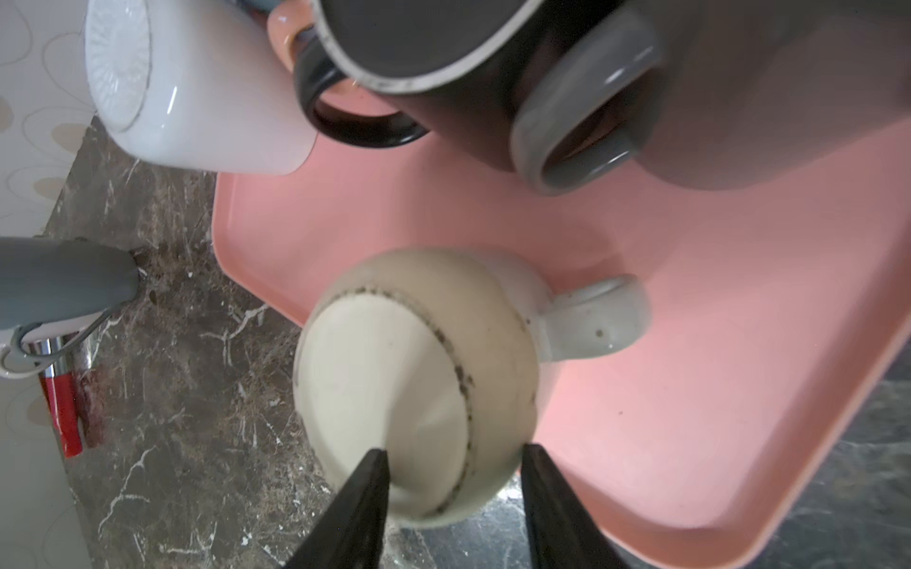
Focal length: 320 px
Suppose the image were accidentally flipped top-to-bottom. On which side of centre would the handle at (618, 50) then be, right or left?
Right.
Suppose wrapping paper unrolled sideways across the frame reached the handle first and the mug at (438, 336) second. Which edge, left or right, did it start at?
Right.
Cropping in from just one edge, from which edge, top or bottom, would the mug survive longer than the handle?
Top.
